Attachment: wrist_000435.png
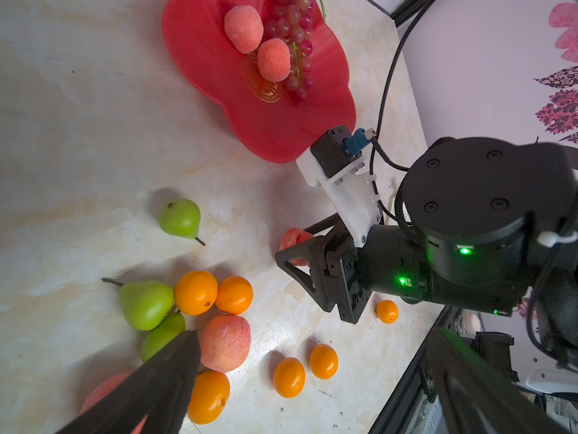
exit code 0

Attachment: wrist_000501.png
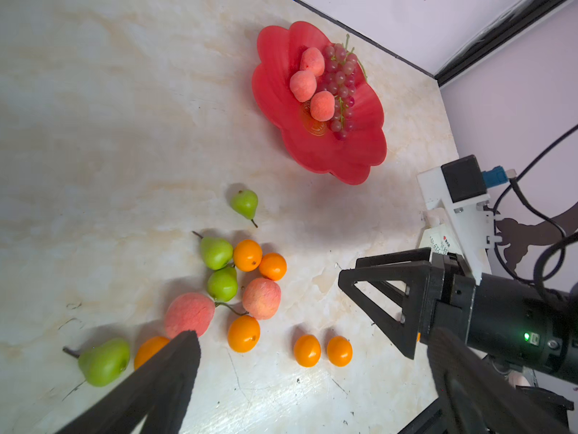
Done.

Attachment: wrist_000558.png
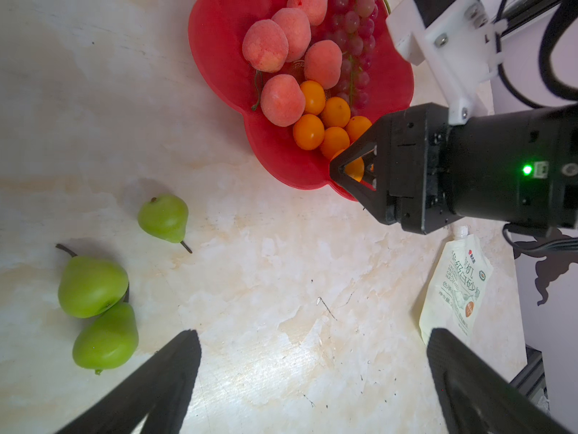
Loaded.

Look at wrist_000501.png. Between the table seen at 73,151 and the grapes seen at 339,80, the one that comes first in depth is the table.
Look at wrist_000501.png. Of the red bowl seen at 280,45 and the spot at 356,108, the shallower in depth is the red bowl seen at 280,45.
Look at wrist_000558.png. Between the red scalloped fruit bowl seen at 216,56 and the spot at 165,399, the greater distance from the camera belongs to the red scalloped fruit bowl seen at 216,56.
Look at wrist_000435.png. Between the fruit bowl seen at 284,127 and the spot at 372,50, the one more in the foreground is the fruit bowl seen at 284,127.
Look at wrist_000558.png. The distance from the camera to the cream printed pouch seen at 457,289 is 35.6 cm.
